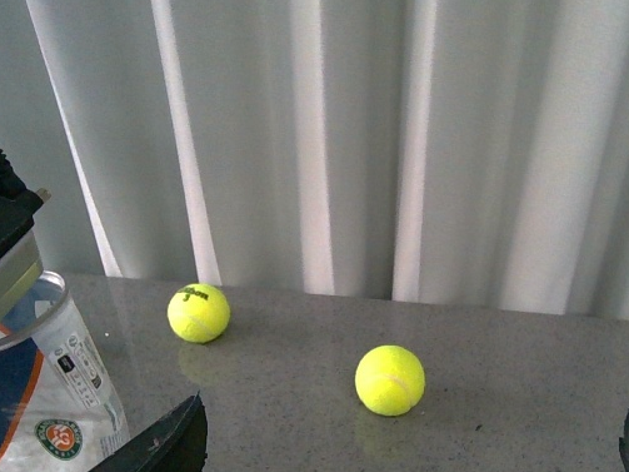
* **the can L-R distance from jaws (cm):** left 18.4
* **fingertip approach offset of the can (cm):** 12.8
